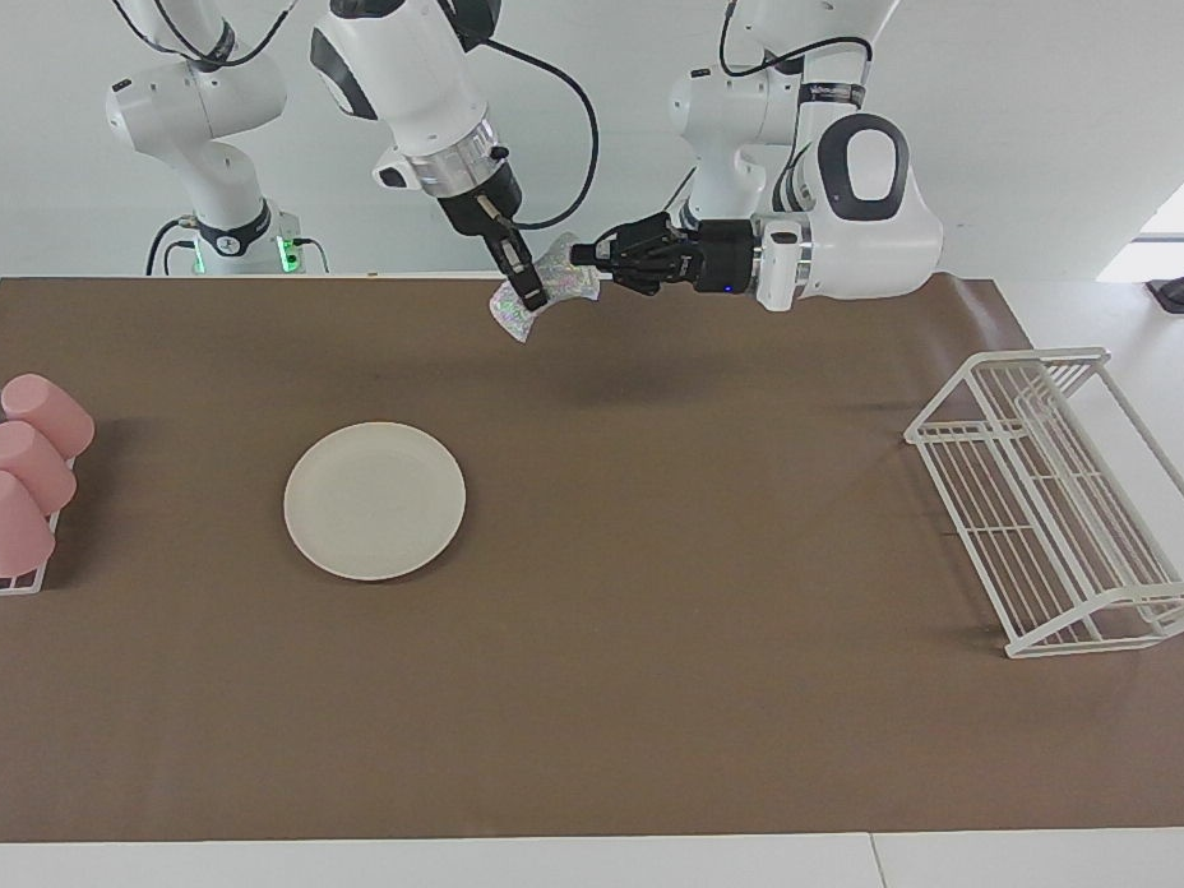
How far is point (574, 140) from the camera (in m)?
1.771
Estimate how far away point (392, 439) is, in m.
1.047
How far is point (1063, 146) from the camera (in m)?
1.836
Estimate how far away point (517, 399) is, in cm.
111.0
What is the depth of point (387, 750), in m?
0.832
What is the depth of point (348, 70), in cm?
64.8
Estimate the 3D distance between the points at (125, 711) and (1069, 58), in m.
2.125
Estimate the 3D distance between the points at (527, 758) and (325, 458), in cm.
44.4
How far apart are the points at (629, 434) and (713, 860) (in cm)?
51.8
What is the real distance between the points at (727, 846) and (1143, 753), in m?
0.481
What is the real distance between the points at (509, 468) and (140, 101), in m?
0.710
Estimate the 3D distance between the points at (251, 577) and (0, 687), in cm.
28.6
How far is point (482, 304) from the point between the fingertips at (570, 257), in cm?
10.8
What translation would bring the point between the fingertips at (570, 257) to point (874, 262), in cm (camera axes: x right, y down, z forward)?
28.2, 2.0, -7.0
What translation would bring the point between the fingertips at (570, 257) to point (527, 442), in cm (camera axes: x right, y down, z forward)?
-3.0, 19.8, 25.1
